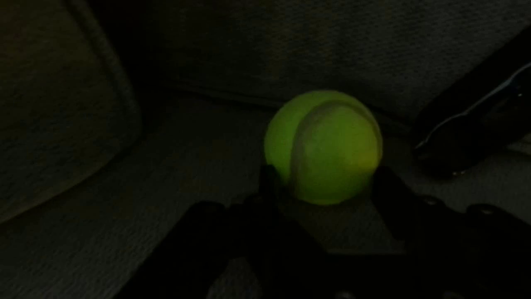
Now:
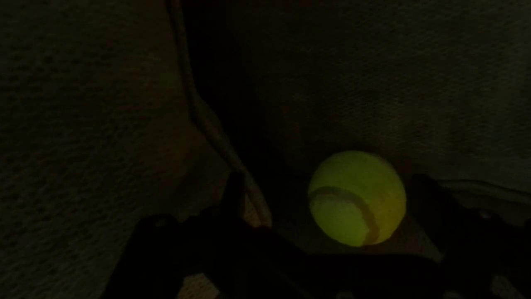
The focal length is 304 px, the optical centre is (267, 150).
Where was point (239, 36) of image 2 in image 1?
out of view
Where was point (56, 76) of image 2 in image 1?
out of view
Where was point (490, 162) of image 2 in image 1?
[368, 79]
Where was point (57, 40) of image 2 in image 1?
out of view
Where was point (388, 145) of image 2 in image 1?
[280, 53]
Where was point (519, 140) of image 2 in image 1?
[394, 56]
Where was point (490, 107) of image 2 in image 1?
[376, 18]
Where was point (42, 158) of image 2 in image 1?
out of view
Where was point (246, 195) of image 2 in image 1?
[110, 79]
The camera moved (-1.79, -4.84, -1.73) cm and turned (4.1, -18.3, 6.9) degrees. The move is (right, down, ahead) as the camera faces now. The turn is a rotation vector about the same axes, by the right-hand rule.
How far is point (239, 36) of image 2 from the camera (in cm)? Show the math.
Same point in image 1: out of view, so can't triangulate
Estimated depth ≈ 19.9 cm
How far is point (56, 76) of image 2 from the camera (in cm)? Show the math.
Same point in image 1: out of view, so can't triangulate
Estimated depth ≈ 10.0 cm
